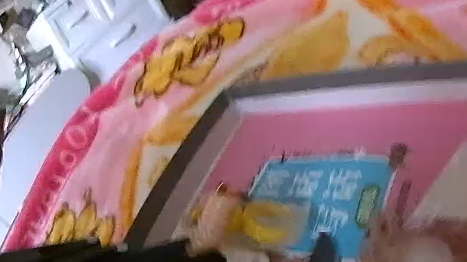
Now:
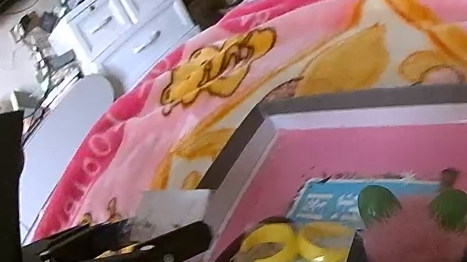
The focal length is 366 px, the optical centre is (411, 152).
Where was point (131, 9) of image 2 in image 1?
[107, 3]
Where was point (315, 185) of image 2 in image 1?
[275, 165]
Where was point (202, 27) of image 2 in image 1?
[176, 19]
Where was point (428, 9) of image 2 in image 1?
out of view
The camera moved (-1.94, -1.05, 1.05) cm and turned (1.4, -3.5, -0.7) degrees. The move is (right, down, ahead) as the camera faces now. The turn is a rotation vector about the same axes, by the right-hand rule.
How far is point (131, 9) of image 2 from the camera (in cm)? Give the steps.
Same point in image 1: (107, 3)
Lens distortion: too large to triangulate
Estimated depth ≈ 107.1 cm
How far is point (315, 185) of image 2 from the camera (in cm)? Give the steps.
Same point in image 1: (275, 165)
Lens distortion: too large to triangulate
Estimated depth ≈ 29.1 cm
